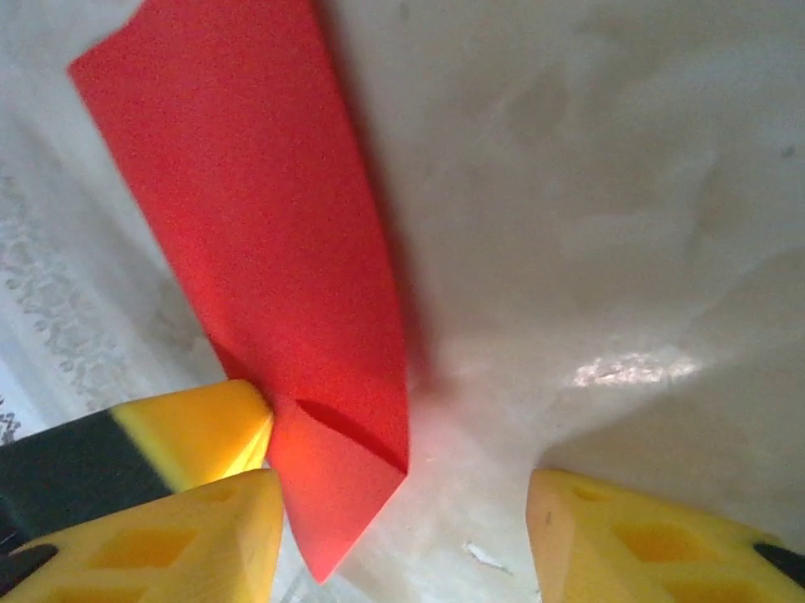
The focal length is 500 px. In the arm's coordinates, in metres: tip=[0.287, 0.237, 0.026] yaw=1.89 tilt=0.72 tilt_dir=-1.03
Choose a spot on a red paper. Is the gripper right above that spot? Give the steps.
Red paper: pixel (214, 99)
Going straight down, the gripper lands at: (457, 440)
Error right in the image ~ -0.063 m
Error up in the image ~ 0.060 m
Image right, in the arm's axes = (cos(yaw), sin(yaw)) = (cos(1.89), sin(1.89)) = (-0.314, 0.949)
Image up, in the arm's axes = (-sin(yaw), cos(yaw)) = (-0.949, -0.314)
Move = error right * image right + error up * image up = -0.063 * (-0.314, 0.949) + 0.060 * (-0.949, -0.314) = (-0.037, -0.079) m
Target = tip + move = (0.287, 0.237) + (-0.037, -0.079) = (0.250, 0.158) m
Length of the move = sqrt((-0.037)**2 + (-0.079)**2) = 0.087 m
Lined up (within 0.02 m)? 0.087 >= 0.02, so no
